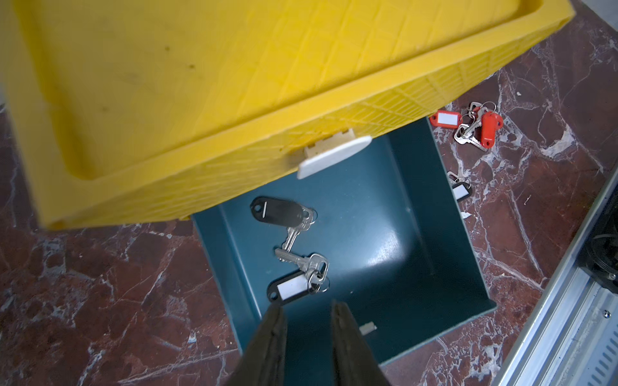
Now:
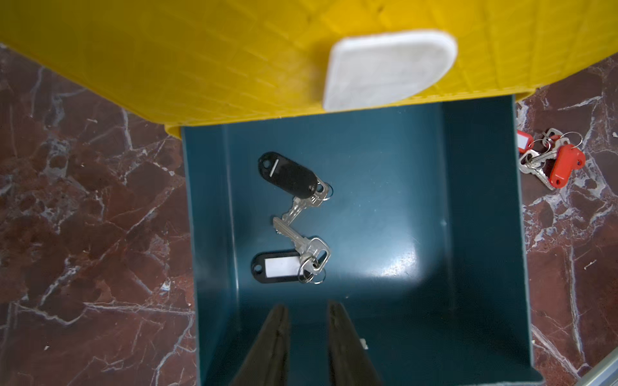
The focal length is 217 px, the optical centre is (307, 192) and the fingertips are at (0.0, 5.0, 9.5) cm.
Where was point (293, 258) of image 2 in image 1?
[300, 277]
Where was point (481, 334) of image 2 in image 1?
[455, 286]
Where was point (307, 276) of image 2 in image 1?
[315, 287]
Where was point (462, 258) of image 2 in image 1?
[427, 232]
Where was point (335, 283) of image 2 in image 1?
[338, 285]
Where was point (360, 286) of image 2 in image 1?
[358, 280]
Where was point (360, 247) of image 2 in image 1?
[350, 249]
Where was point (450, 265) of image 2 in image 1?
[421, 239]
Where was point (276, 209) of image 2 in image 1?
[275, 242]
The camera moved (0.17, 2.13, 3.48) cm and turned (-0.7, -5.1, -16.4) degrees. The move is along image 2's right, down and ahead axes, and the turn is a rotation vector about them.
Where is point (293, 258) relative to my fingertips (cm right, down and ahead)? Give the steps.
Match in image 1: (300, 277)
Lens distortion: small, but non-square pixels can throw off triangulation
Estimated depth ≈ 17.1 cm
Right of the camera ≈ -1.1 cm
Down from the camera ≈ 4.9 cm
Offset = (right, down, depth) - fingertips = (-1.1, 4.9, 17.1) - (0.0, 5.0, 9.5) = (-1.1, -0.1, 7.6) cm
Would the fingertips close on that exact spot? no
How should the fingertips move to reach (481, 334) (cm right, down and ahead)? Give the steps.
Match in image 1: (455, 286)
Lens distortion: small
Without the rotation = (455, 286) rotated by (0.7, 5.1, 16.4) degrees = (449, 331)
Parallax in x = 449 - 481 = -32 px
Pixels from centre = 449 - 307 = 142 px
Depth = (focal length · move right - pixels from centre · move ahead) / parallax = (217 · 0.17 - 142 · 3.48) / (-32) = (36.89 - 494.16) / (-32) = -457.27 / (-32) = 14.3 cm
Right of the camera ≈ 11.5 cm
Down from the camera ≈ 8.8 cm
Offset = (right, down, depth) - fingertips = (11.5, 8.8, 14.3) - (0.0, 5.0, 9.5) = (11.5, 3.8, 4.8) cm
Would the fingertips close on that exact spot? no
